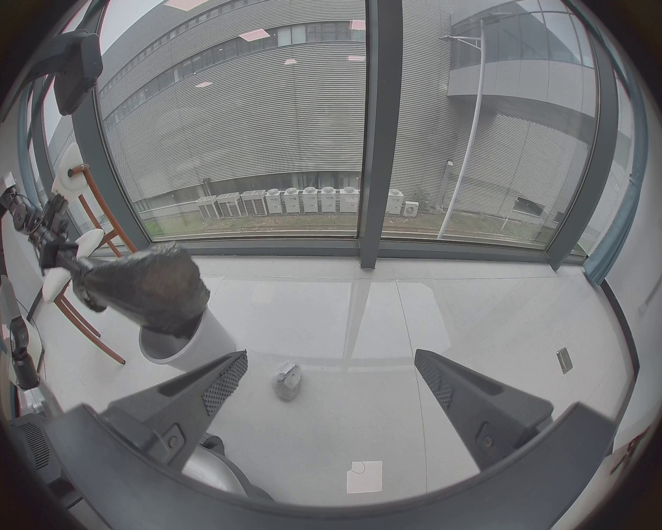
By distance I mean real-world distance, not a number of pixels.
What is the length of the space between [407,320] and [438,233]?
503 mm

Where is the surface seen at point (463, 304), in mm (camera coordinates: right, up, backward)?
(539, -157, -619)

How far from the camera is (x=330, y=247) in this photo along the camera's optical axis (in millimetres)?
804

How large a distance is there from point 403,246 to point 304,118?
671mm

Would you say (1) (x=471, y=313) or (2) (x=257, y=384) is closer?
(2) (x=257, y=384)

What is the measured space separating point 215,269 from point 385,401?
896 millimetres

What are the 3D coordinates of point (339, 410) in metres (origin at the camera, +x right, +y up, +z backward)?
(0.021, -0.391, -0.404)

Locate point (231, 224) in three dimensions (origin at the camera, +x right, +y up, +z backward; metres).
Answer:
(-0.515, 0.216, -0.834)

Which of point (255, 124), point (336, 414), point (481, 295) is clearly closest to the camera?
point (336, 414)

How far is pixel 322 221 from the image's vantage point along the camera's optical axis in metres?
0.807

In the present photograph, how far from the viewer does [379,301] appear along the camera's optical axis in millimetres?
654

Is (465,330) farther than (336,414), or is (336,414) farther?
(465,330)

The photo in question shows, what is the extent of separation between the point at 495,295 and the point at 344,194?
32.55 inches

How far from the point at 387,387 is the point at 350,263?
0.513m

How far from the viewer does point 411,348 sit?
0.520 meters

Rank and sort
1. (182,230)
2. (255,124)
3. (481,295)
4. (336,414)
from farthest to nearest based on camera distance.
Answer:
(182,230) → (481,295) → (255,124) → (336,414)

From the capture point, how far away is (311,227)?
836mm

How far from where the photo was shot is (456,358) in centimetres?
47.7

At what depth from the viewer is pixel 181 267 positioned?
11.99 inches

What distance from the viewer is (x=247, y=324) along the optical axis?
59.3 cm

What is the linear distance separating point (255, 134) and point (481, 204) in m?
1.039

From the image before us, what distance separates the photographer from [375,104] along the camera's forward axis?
37.7 cm

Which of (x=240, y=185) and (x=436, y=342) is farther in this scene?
(x=240, y=185)
